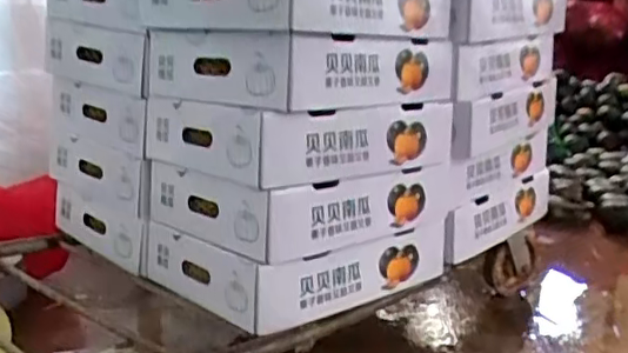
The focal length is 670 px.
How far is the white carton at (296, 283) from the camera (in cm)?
96.1
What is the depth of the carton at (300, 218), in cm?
95.2
